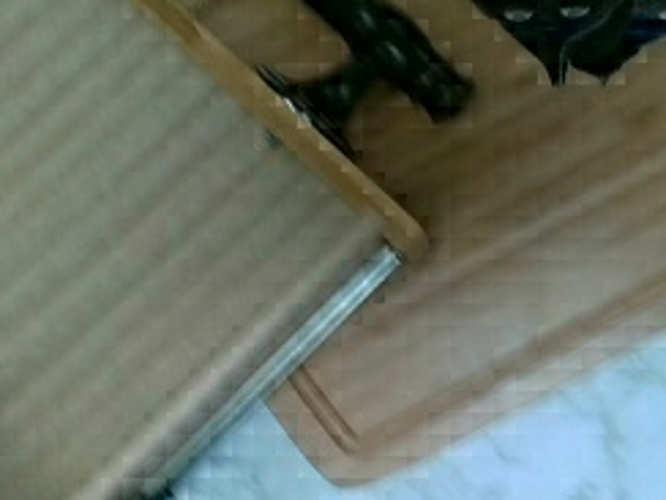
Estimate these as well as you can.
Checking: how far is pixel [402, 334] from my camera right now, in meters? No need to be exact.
I'd say 0.40 meters.
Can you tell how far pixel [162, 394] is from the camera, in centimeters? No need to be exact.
Its depth is about 40 centimeters.
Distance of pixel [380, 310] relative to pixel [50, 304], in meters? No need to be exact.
approx 0.16 meters
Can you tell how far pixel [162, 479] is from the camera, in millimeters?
About 348 millimeters from the camera.
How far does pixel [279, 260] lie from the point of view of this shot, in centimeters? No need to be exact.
Close to 40 centimeters.
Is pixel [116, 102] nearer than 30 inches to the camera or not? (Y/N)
Y
